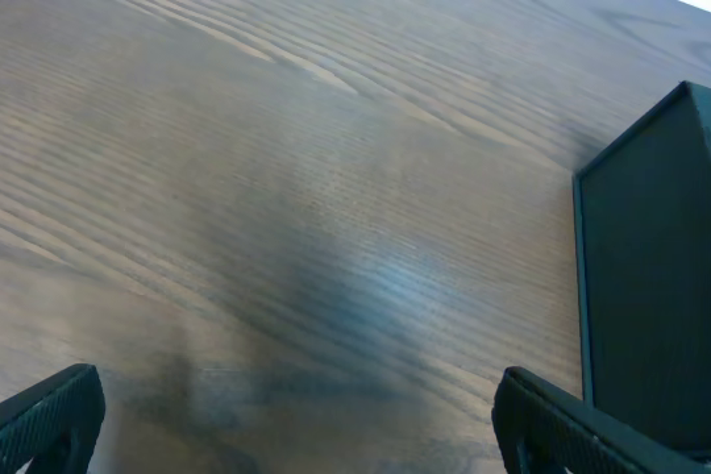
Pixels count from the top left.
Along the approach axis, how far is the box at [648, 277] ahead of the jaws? 9.6 cm.
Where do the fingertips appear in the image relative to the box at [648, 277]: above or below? Below.
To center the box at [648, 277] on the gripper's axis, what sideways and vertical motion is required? Right: 16.3 cm, then down: 3.0 cm.
